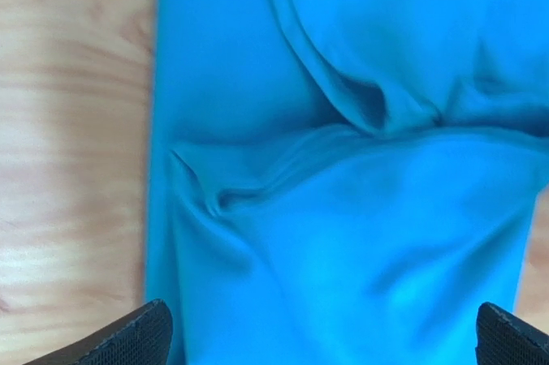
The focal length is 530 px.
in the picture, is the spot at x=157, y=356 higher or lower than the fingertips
Lower
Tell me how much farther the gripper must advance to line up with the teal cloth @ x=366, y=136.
0.124 m
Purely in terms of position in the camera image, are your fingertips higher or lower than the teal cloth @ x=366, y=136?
Lower
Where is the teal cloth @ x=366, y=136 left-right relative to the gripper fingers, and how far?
Right 0.020 m
